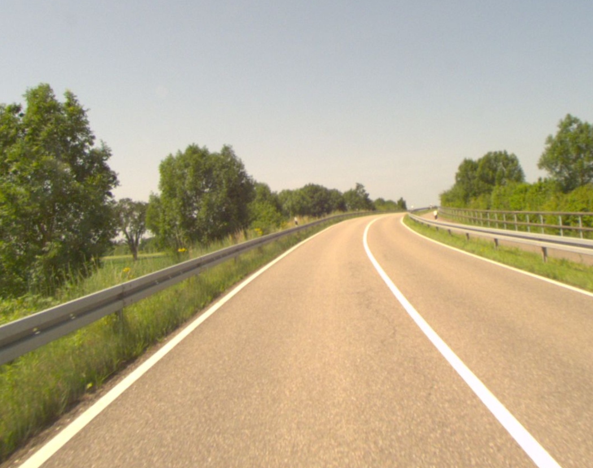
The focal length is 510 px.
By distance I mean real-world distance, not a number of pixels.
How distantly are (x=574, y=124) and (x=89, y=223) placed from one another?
21.3 metres

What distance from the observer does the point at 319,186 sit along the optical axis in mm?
71320

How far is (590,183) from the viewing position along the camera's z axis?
2137 centimetres

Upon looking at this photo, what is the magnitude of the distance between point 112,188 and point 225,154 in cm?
1484

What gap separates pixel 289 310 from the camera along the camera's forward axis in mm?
8851

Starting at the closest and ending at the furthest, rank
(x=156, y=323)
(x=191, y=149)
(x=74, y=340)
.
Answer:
(x=74, y=340)
(x=156, y=323)
(x=191, y=149)

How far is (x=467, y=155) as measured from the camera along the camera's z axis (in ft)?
172

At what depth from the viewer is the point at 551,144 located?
23.0 meters

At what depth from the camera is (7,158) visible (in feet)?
38.1

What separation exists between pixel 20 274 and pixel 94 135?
14.1ft

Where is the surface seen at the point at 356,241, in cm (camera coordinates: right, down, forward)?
(277, 35, 2357)

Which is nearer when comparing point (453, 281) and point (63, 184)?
point (453, 281)

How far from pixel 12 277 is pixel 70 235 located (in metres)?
1.61

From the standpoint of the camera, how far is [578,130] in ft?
74.1

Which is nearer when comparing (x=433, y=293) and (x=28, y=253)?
(x=433, y=293)

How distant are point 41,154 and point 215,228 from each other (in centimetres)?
1397

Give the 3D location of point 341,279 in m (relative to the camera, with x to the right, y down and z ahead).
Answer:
(1.03, 1.02, 11.58)

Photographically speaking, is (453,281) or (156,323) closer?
(156,323)

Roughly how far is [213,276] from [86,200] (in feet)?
11.9

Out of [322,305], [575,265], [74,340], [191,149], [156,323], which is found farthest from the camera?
[191,149]

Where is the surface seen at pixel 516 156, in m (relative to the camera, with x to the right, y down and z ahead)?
(16.42, -5.83, 37.54)

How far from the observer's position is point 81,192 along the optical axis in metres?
12.2

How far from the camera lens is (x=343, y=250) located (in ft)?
62.9
